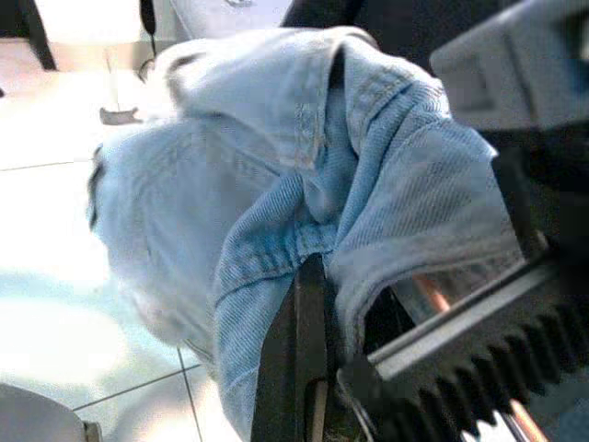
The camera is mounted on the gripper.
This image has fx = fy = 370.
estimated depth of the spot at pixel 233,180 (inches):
5.5
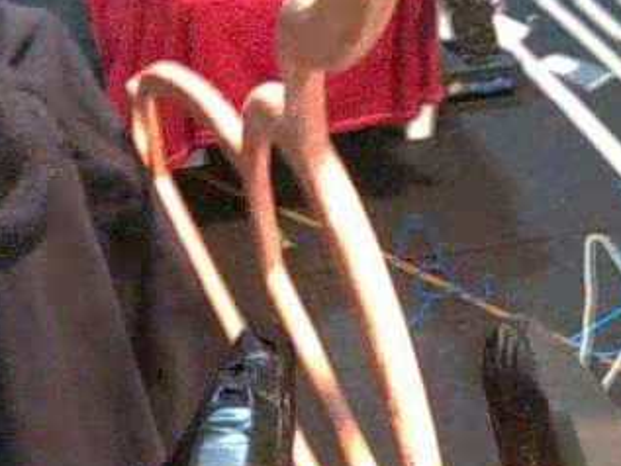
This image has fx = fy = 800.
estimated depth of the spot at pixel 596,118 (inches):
60.8
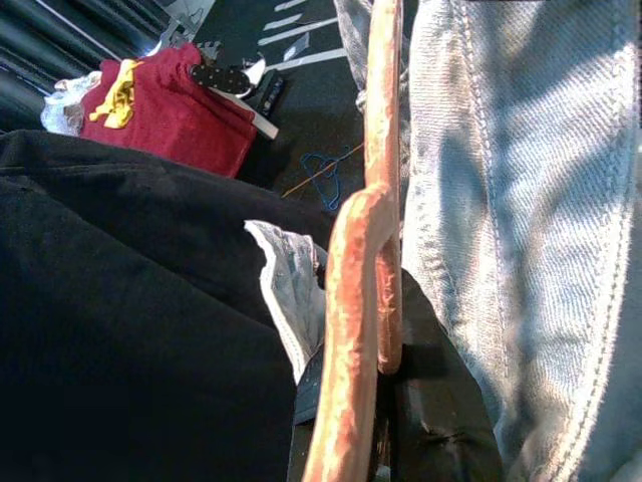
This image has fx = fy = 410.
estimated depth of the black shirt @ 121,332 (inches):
9.3
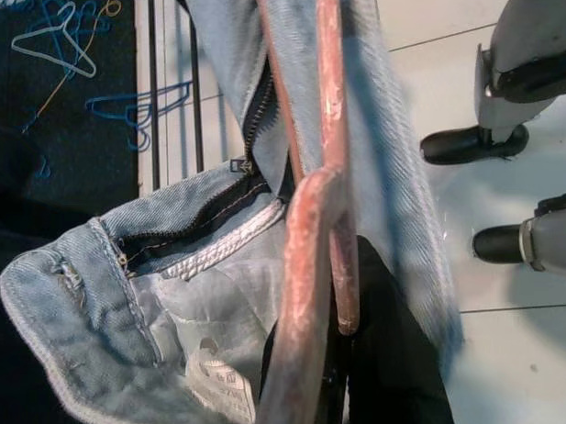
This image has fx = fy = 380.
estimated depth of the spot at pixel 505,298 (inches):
26.2
